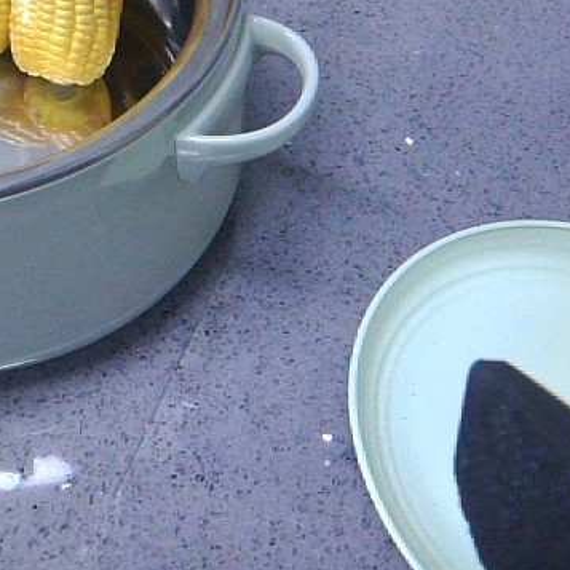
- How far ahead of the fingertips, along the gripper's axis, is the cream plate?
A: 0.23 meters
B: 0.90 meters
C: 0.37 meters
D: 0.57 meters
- A
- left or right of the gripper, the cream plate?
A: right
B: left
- A
